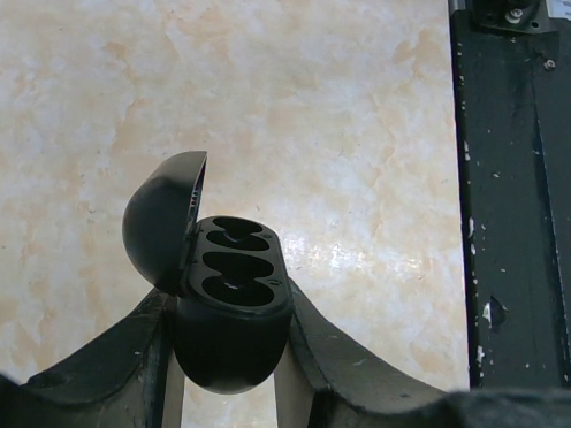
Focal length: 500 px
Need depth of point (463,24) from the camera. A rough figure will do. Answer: roughly 0.46 m
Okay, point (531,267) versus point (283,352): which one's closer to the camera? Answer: point (283,352)
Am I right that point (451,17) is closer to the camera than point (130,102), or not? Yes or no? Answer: no
